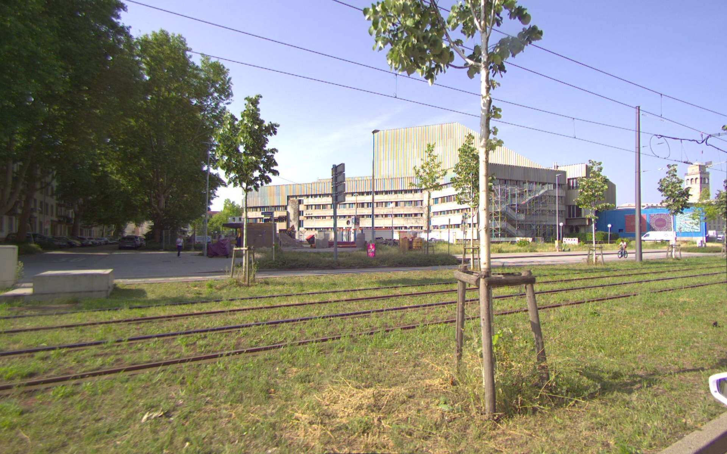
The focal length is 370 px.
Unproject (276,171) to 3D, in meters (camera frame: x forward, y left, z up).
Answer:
(11.78, 2.84, 1.75)

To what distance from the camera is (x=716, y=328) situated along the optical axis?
222 inches

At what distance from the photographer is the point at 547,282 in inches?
453

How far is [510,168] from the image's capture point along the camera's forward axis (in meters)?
76.0

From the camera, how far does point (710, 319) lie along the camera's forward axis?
6.48m

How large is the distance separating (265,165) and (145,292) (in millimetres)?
4709

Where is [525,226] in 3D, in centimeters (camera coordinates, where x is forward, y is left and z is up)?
(7751, -3308, 76)

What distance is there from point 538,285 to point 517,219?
70629 millimetres

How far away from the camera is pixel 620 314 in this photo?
6.96 metres

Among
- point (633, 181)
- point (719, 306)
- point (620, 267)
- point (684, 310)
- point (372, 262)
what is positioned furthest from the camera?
point (633, 181)

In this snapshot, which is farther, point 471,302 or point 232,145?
point 232,145

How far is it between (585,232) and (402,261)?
68.4 m

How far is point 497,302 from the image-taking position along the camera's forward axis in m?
8.14

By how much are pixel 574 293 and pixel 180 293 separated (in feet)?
33.1

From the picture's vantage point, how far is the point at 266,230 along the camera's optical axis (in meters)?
48.0

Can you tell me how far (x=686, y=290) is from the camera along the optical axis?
948cm

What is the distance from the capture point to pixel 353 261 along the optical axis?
21742 mm

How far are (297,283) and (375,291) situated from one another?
98.2 inches

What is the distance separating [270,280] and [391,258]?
1221 centimetres

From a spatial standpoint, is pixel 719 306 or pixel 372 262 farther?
pixel 372 262

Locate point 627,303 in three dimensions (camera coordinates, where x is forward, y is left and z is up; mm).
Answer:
(8096, -5669, -1553)

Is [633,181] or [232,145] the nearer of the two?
[232,145]

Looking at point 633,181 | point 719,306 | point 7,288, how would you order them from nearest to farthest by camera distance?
point 719,306
point 7,288
point 633,181
